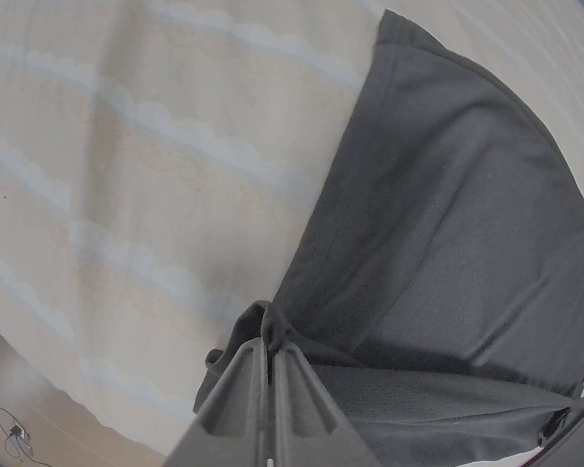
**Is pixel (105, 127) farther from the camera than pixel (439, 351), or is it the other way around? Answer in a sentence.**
It would be pixel (439, 351).

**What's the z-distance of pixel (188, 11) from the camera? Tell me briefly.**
Around 0.110 m.

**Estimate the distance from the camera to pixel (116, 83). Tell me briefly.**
Maybe 0.101 m.

